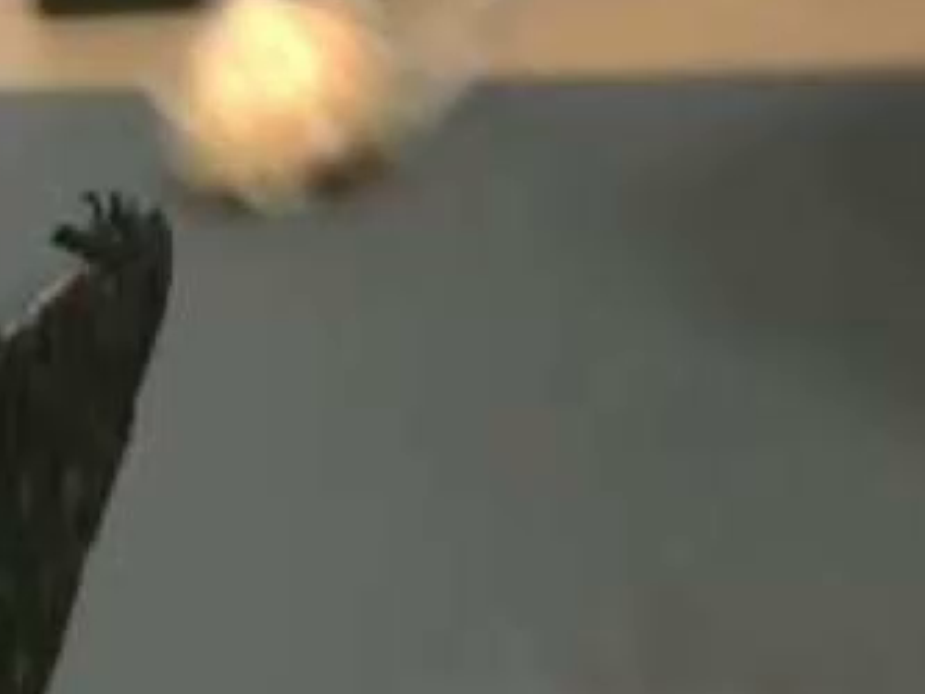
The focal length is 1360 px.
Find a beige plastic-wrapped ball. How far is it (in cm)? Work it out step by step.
Position in the image: (293, 68)
Endpoints: (179, 90), (401, 90)
Size in the image = 401 − 179 = 222 px
Actual size ≈ 8.4 cm
Depth = focal length × actual size / size in the image = 1360 × 8.4 / 222 = 51.5 cm
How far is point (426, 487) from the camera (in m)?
0.357
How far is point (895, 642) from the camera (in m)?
0.292
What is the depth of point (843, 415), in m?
0.366
